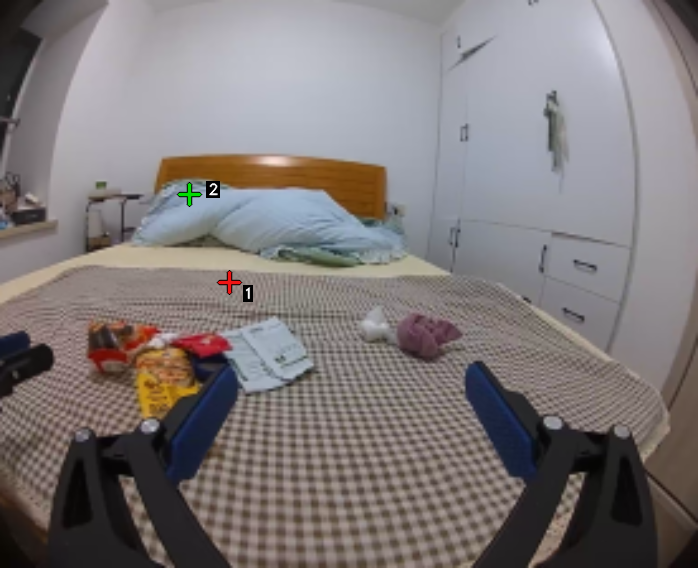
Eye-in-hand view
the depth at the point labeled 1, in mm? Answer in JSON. {"answer_mm": 718}
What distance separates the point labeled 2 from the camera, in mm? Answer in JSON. {"answer_mm": 1471}
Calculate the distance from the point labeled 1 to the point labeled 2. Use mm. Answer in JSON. {"answer_mm": 1138}
